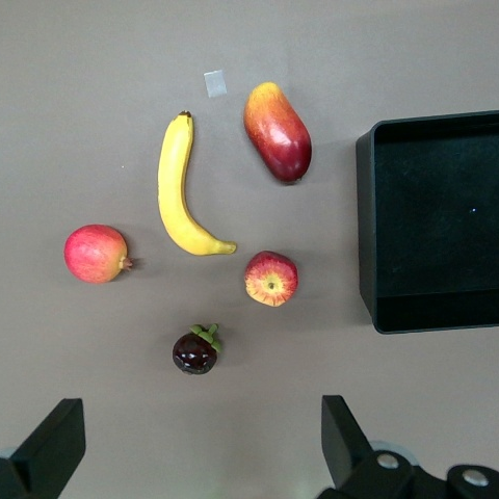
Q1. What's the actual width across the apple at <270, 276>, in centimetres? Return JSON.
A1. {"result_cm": 6.6}

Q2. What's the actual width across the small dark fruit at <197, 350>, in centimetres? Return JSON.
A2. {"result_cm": 6.4}

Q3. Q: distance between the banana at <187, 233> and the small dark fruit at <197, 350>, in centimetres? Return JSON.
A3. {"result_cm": 15.7}

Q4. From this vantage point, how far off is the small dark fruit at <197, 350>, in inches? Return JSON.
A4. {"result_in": 21.1}

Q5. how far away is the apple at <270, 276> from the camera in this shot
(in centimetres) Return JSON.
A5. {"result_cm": 50.0}

